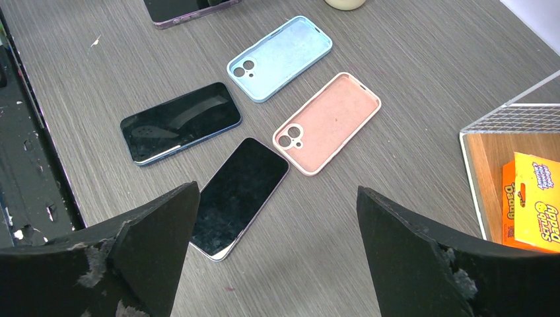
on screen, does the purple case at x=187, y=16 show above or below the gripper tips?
In the picture, the purple case at x=187, y=16 is above the gripper tips.
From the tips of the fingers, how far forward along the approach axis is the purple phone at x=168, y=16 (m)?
The purple phone at x=168, y=16 is 0.354 metres ahead.
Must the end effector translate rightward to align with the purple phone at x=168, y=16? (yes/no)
no
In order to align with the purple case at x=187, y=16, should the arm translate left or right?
left
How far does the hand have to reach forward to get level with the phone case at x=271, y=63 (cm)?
Around 28.6 centimetres to go.
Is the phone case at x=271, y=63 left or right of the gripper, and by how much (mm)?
That's 13 millimetres left.
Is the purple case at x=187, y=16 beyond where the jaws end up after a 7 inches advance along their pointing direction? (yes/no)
yes
